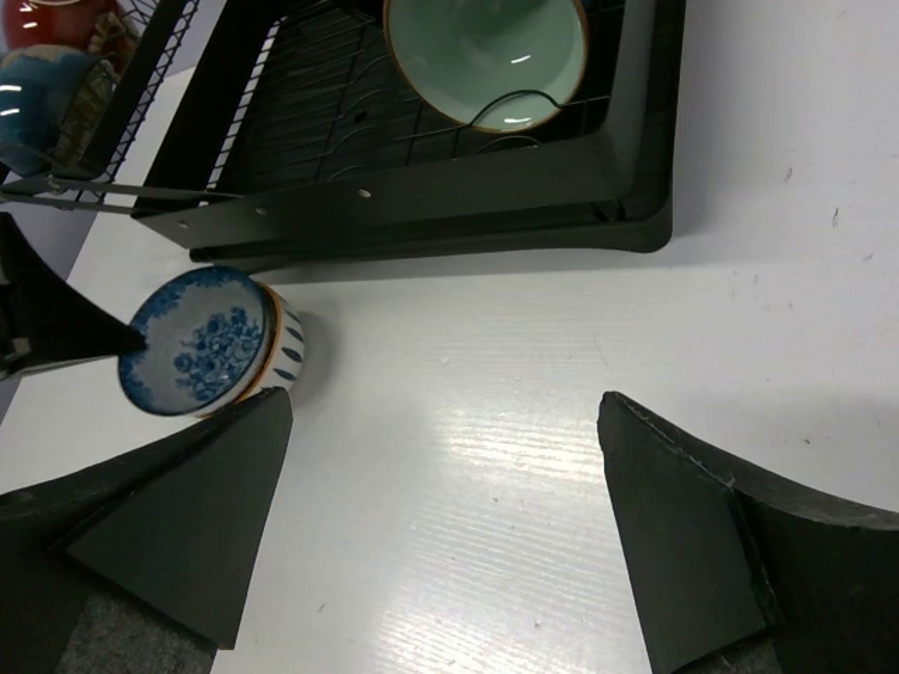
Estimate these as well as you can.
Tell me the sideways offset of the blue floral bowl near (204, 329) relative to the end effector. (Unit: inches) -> 7.8 inches to the left
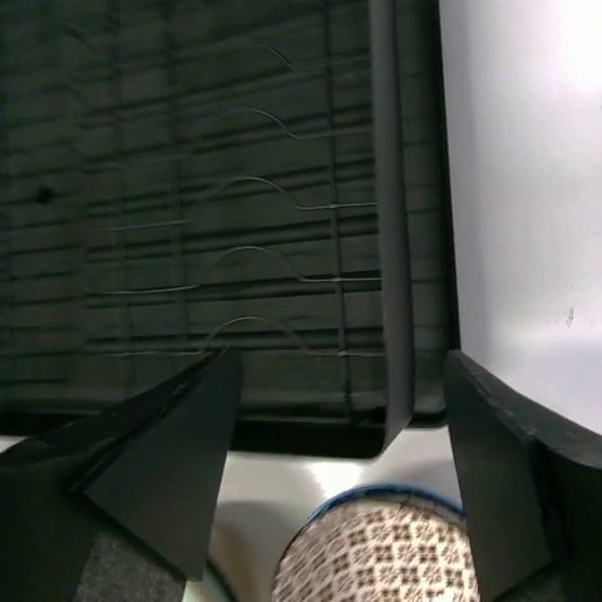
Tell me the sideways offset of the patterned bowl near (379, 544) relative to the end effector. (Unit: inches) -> 0.6 inches to the right
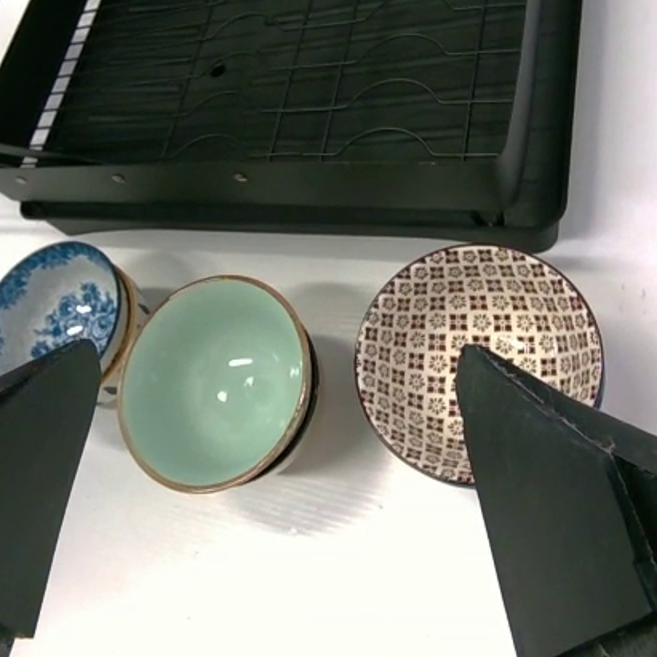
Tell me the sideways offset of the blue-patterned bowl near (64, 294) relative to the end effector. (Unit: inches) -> 6.7 inches to the left
